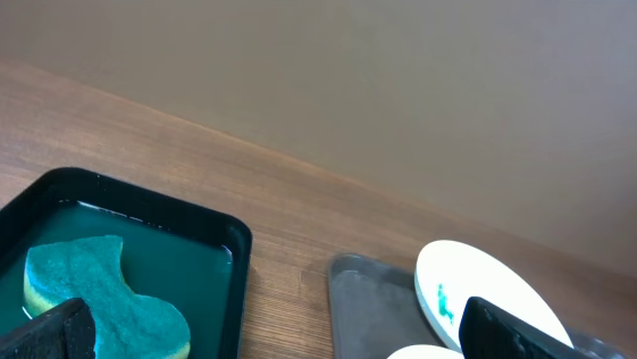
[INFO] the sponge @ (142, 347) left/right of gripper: left
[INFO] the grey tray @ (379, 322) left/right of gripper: right
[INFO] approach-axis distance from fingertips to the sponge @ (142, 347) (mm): 84
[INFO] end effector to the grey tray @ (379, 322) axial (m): 0.195
